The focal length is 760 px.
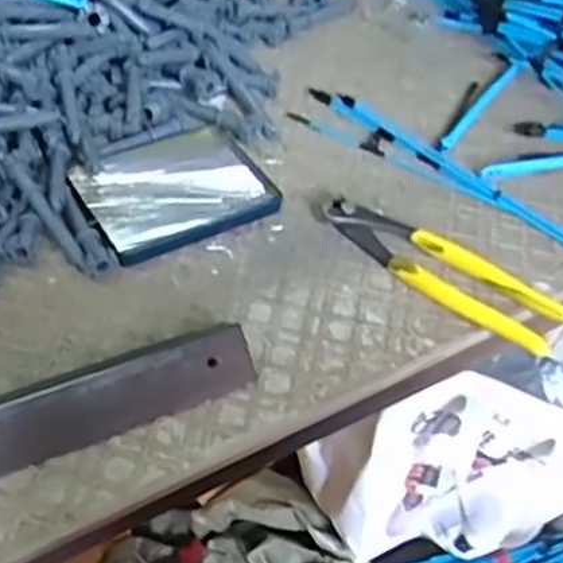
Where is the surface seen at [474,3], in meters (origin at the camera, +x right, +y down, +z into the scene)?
(0.166, -0.244, 0.735)

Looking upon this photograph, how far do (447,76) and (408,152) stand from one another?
12.2 centimetres

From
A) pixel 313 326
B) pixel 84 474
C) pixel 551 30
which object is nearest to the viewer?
pixel 84 474

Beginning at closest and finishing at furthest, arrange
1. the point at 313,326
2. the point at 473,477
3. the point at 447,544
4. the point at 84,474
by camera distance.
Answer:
1. the point at 84,474
2. the point at 313,326
3. the point at 473,477
4. the point at 447,544

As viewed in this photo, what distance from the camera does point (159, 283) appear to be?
18.91 inches

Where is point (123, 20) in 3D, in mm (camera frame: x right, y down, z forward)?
(-127, -205, 607)

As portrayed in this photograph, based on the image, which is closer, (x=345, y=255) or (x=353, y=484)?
(x=345, y=255)

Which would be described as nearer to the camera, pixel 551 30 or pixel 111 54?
pixel 111 54

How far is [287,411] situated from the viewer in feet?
1.417

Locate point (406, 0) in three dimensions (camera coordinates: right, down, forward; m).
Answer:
(0.105, -0.246, 0.722)

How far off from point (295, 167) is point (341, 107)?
7.5 centimetres

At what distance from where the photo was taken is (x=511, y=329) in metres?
0.482

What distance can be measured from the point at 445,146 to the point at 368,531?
502mm

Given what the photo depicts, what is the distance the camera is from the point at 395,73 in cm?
67.0

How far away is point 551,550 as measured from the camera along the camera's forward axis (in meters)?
1.013

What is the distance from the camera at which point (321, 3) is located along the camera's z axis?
28.71 inches

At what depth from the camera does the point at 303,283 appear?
501 millimetres

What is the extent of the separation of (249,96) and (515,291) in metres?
0.250

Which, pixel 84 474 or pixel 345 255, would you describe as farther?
pixel 345 255

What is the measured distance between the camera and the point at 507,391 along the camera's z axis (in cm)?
80.0

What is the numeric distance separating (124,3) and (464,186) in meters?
0.296

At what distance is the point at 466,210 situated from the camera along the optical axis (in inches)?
22.59

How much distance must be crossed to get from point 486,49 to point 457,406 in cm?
35.2
